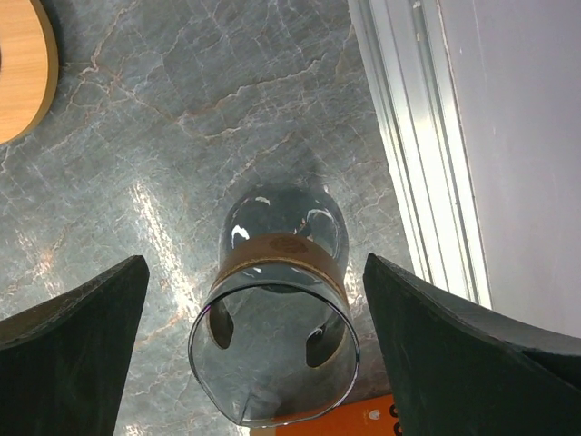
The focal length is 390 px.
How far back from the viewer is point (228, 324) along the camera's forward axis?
0.185 metres

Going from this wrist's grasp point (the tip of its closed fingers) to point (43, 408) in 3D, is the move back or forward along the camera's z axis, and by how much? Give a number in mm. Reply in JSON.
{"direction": "back", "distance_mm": 74}

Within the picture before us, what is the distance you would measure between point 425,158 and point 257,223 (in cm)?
12.2

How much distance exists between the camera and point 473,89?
0.809ft

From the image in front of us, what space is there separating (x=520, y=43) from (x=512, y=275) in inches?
6.21

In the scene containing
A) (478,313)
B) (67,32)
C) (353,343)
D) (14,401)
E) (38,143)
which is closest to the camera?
(14,401)

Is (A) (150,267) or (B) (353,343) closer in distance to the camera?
(B) (353,343)

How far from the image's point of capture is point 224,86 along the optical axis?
9.93 inches

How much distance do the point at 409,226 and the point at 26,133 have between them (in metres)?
0.269

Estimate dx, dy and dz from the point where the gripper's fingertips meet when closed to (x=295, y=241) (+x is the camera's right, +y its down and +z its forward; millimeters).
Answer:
(16, -6, 48)

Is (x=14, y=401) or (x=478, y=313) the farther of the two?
(x=478, y=313)

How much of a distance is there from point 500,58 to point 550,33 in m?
0.042

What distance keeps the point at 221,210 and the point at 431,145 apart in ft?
0.488

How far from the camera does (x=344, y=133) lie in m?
0.261

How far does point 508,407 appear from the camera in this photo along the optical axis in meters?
0.069

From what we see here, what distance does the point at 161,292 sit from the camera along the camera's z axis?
301 millimetres

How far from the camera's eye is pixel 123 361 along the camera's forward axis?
0.397ft

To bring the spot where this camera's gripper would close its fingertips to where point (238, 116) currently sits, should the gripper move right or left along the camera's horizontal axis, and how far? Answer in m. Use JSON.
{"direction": "left", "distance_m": 0.021}

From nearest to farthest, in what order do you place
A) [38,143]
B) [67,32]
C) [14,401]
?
[14,401]
[67,32]
[38,143]

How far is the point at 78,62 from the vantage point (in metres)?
0.248

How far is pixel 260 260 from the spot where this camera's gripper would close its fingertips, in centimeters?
2.6

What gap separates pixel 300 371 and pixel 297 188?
0.129 meters

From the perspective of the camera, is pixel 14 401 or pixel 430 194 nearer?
pixel 14 401

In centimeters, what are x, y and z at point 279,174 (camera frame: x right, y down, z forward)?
(-0.8, -3.0, 27.0)

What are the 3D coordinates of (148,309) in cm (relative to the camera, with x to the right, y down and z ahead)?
(-11.4, 7.3, 30.6)

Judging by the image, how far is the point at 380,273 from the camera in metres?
0.135

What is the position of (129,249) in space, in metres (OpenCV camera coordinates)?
(-0.123, 0.024, 0.290)
